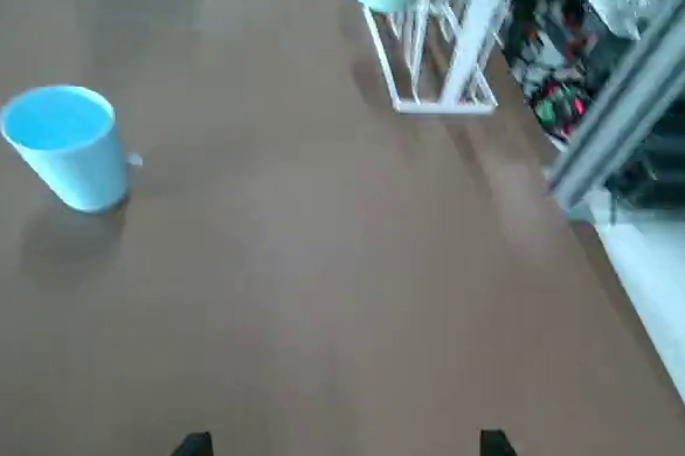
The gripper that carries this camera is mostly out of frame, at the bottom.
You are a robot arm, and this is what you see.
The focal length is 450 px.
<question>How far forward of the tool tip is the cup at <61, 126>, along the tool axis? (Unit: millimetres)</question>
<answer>244 millimetres ahead.</answer>
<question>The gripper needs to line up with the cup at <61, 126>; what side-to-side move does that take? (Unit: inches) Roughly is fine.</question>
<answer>Should be 10 inches to the left.</answer>
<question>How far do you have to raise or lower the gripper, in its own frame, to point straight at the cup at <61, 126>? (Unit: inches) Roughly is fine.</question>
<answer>Move the gripper 6 inches up.</answer>
